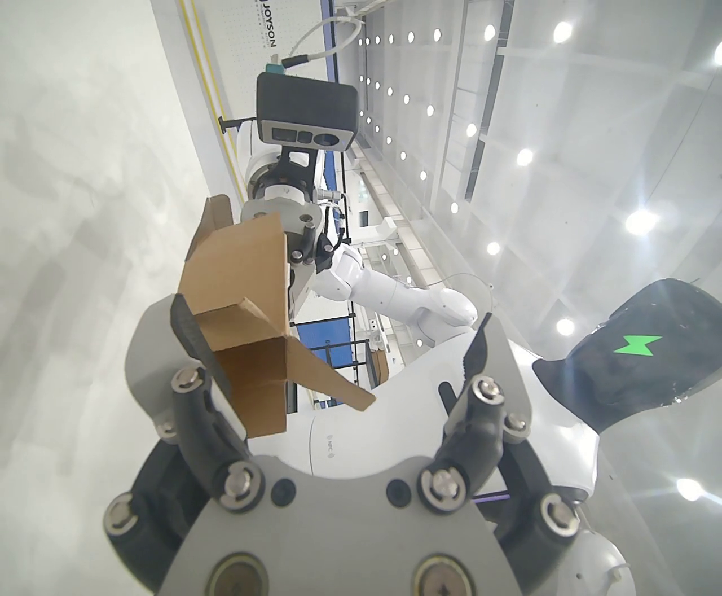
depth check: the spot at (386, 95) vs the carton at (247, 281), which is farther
The spot at (386, 95)
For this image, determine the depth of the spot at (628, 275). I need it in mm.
2891 millimeters
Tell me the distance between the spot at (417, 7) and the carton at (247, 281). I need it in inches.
292.5 inches
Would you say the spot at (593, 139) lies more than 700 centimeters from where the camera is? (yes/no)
No
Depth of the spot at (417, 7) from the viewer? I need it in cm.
475.9 centimeters
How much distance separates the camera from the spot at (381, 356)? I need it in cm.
215.5 centimeters
